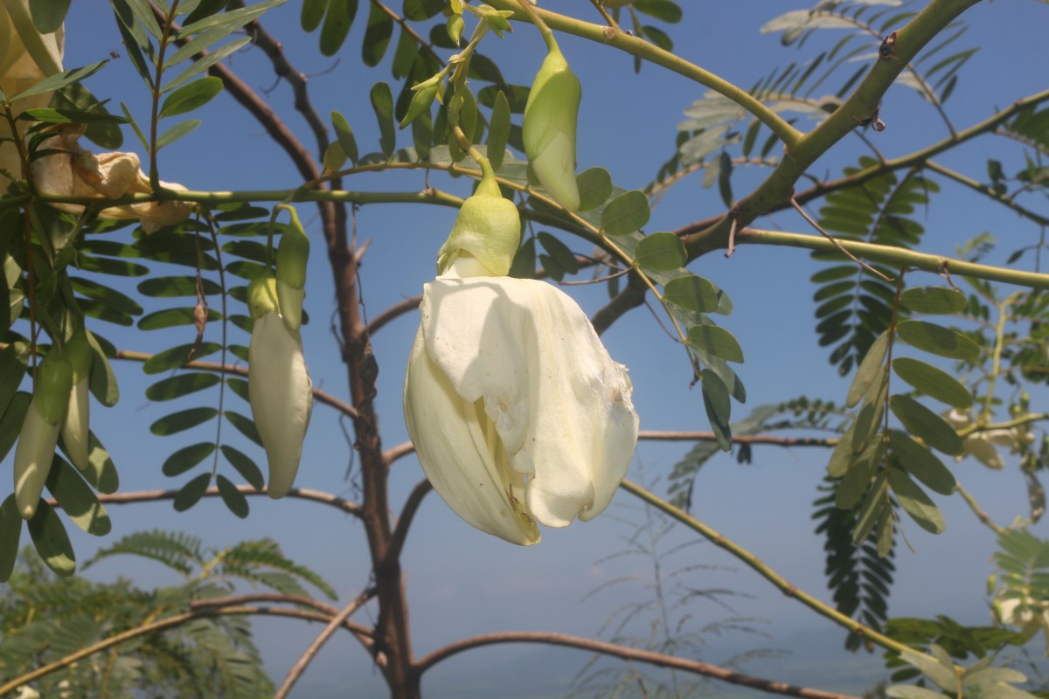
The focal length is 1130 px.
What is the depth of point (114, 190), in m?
0.373
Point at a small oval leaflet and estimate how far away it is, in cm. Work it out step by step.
Pixel: (937, 340)
Endpoints: (896, 327), (979, 352)
Span in the image = √((979 − 896)² + (352 − 327)²) = 87 px
Actual span ≈ 3.1 cm
Depth = focal length × actual span ÷ span in the image = 1130 × 3.1 ÷ 87 = 40.3 cm
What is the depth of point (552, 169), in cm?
27.5
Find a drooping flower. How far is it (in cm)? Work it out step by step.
Pixel: (514, 391)
Endpoints: (467, 199), (555, 526)
Span in the image = √((555 − 467)² + (526 − 199)²) = 339 px
Actual span ≈ 8.0 cm
Depth = focal length × actual span ÷ span in the image = 1130 × 8.0 ÷ 339 = 26.7 cm
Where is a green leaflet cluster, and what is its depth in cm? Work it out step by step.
Pixel: (895, 448)
Endpoints: (878, 551), (934, 287)
Span in the image = √((934 − 878)² + (551 − 287)²) = 270 px
Actual span ≈ 9.8 cm
Depth = focal length × actual span ÷ span in the image = 1130 × 9.8 ÷ 270 = 41.0 cm
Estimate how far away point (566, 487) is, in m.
0.260
